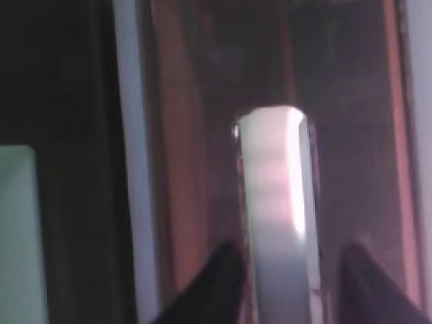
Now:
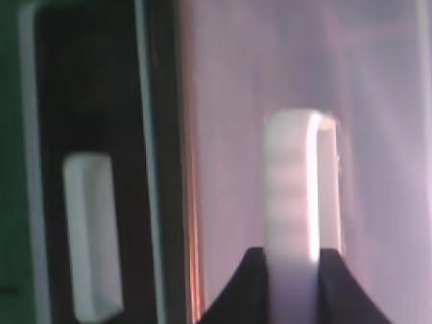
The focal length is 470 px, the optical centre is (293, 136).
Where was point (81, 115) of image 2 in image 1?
out of view
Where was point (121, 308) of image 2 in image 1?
out of view
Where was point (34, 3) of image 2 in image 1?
out of view
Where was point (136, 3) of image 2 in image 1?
out of view
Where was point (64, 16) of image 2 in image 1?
out of view
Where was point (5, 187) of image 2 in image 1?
out of view
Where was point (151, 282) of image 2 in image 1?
out of view
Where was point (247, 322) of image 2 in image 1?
on the gripper
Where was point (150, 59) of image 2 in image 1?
out of view
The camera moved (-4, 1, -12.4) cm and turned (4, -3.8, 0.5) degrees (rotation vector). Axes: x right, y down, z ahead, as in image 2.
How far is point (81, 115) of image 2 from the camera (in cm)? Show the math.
Match in image 1: out of view, so can't triangulate
Estimated depth: about 31.3 cm
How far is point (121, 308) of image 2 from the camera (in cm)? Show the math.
Match in image 1: out of view, so can't triangulate
Estimated depth: about 29.0 cm
